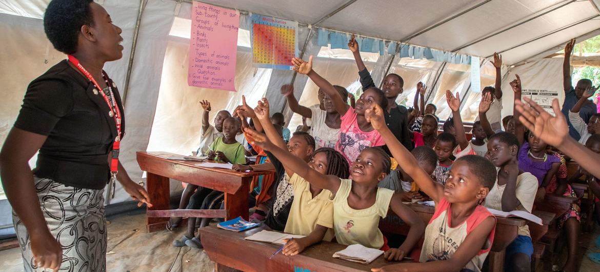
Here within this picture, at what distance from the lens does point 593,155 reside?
1.44m

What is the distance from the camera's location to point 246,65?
4.98 meters

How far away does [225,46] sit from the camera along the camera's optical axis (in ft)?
13.3

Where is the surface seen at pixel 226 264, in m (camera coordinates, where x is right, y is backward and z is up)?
(-0.41, -2.15, -0.71)

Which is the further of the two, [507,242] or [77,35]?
[507,242]

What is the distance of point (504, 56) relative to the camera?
7.98 m

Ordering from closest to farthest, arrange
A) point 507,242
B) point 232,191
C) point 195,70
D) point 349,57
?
1. point 507,242
2. point 232,191
3. point 195,70
4. point 349,57

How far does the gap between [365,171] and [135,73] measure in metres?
2.76

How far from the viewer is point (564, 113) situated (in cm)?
573

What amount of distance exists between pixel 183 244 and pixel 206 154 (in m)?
1.00

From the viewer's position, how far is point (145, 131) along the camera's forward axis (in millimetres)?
4254

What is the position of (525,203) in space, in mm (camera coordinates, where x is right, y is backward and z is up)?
(1567, -2699, -468)

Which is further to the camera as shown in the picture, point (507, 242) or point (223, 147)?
point (223, 147)

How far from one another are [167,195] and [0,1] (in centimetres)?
233

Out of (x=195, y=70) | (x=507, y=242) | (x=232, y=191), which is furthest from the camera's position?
(x=195, y=70)

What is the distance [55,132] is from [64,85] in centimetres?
15

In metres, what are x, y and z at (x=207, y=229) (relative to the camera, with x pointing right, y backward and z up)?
(-0.53, -2.24, -0.54)

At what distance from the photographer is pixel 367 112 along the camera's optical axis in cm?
188

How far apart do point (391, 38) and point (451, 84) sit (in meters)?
3.13

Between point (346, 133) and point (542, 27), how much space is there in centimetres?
523

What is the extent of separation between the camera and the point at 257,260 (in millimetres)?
1976

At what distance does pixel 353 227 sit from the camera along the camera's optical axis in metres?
2.25

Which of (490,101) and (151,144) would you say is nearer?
(490,101)
